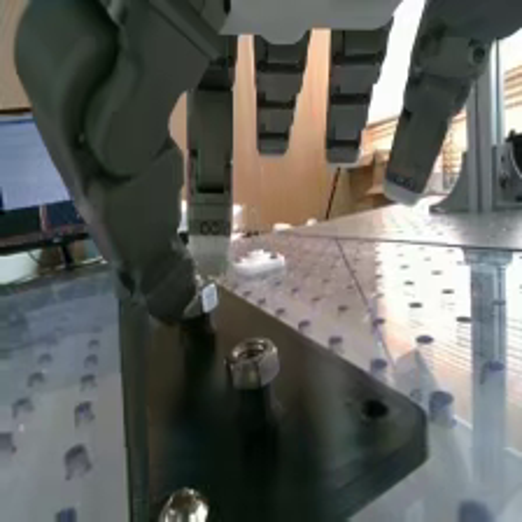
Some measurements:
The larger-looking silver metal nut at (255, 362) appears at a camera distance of 8 centimeters.
